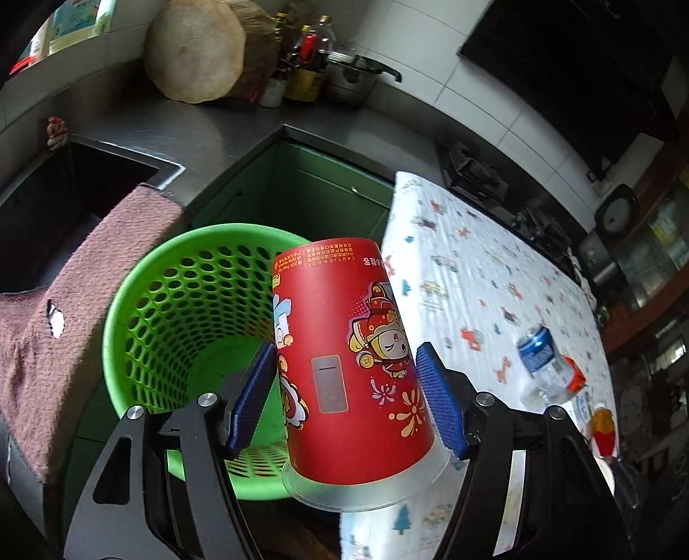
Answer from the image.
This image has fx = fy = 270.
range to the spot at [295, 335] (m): 0.105
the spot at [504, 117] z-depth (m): 0.802
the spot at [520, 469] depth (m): 0.224
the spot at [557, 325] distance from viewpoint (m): 0.453
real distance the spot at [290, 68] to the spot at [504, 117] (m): 0.851
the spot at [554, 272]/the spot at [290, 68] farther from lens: spot at [554, 272]
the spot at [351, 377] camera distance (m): 0.096
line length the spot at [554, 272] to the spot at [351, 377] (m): 0.813
